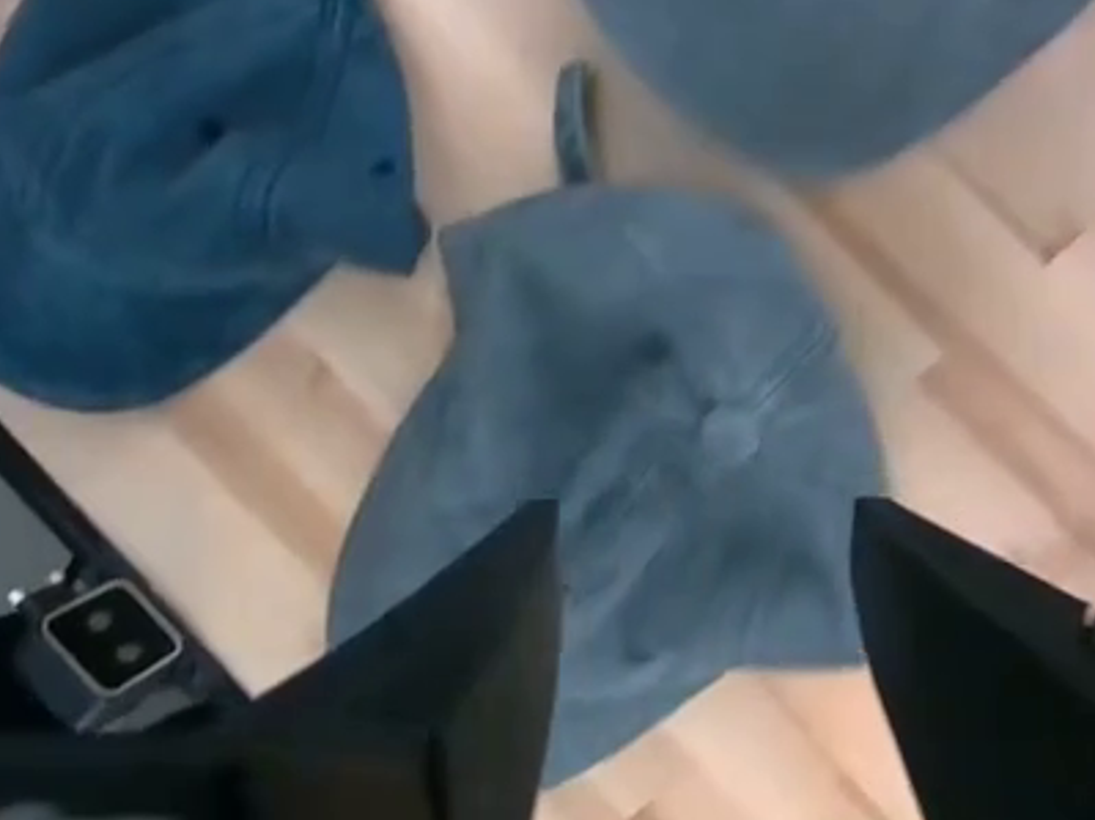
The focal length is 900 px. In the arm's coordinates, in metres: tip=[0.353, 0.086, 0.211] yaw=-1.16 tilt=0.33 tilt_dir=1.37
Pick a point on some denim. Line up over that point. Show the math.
Denim: at (643, 390)
Spot straight below the gripper: (837, 357)
Offset right in the image ~ -0.059 m
Offset up in the image ~ -0.009 m
Image right, in the arm's axes = (cos(yaw), sin(yaw)) = (cos(-1.16), sin(-1.16)) = (0.399, -0.917)
Image up, in the arm's axes = (-sin(yaw), cos(yaw)) = (0.917, 0.399)
Move = offset right * image right + offset up * image up = -0.059 * (0.399, -0.917) + (-0.009) * (0.917, 0.399) = (-0.032, 0.051) m
Goal = tip + move = (0.353, 0.086) + (-0.032, 0.051) = (0.321, 0.137) m
Length of the move = sqrt((-0.032)**2 + 0.051**2) = 0.060 m
Lined up to begin with (within 0.02 m)? 0.060 >= 0.02, so no
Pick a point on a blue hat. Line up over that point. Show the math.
Blue hat: at (182, 171)
Spot straight below the gripper: (837, 357)
Offset right in the image ~ -0.223 m
Offset up in the image ~ 0.062 m
Image right, in the arm's axes = (cos(yaw), sin(yaw)) = (cos(-1.16), sin(-1.16)) = (0.399, -0.917)
Image up, in the arm's axes = (-sin(yaw), cos(yaw)) = (0.917, 0.399)
Move = offset right * image right + offset up * image up = -0.223 * (0.399, -0.917) + 0.062 * (0.917, 0.399) = (-0.032, 0.229) m
Goal = tip + move = (0.353, 0.086) + (-0.032, 0.229) = (0.321, 0.315) m
Length of the move = sqrt((-0.032)**2 + 0.229**2) = 0.231 m
Lined up to begin with (within 0.02 m)? 0.231 >= 0.02, so no
